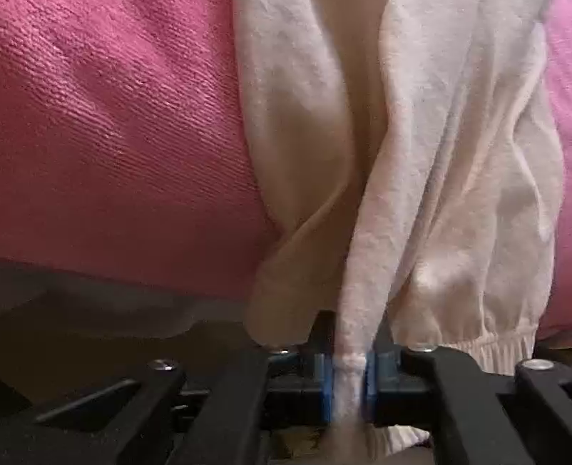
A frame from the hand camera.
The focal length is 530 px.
- From the viewpoint of this shot, is point (280, 114) under 30 cm away?
- Yes
- How far is point (167, 242) from me, looking through this camera? Tell me briefly.
- Estimated at 15 cm.
- camera to point (396, 16) distance pls
Tell me briefly.
- 14 cm.
- So how far away from us is point (371, 299) in this picture? Tell me briefly.
- It's roughly 13 cm from the lens.
- Which one is deeper in the image, point (419, 369) or point (90, 173)? Tell me briefly.
- That would be point (90, 173).
- Distance, point (396, 16) to point (167, 242)? Tell me briefly.
- Approximately 9 cm.
- Looking at this photo, what's the depth of point (146, 230)? Tell me briefly.
- Its depth is about 15 cm.
